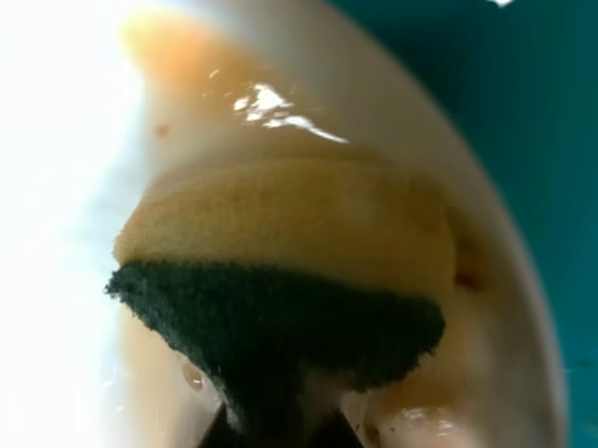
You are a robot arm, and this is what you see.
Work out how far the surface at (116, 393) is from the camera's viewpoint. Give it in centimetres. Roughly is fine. ~11 centimetres
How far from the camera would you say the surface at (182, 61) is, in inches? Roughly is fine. ~3 inches
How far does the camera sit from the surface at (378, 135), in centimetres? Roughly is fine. ~9 centimetres
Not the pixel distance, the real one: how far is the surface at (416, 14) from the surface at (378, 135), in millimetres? ~21 millimetres
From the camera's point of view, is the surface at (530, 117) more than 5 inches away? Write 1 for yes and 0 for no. 0
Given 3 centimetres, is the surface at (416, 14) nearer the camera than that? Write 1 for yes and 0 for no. 0
